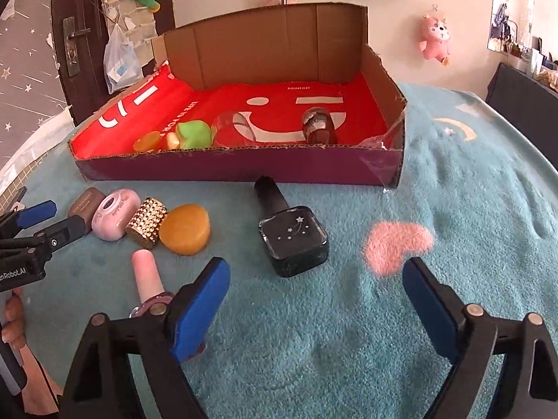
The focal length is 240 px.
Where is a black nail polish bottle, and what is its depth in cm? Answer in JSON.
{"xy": [295, 239], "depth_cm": 13.0}
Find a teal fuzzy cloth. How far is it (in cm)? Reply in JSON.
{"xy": [330, 348], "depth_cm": 10.1}
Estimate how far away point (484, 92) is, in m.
1.03
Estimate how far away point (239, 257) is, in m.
0.14
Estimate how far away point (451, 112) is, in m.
0.31
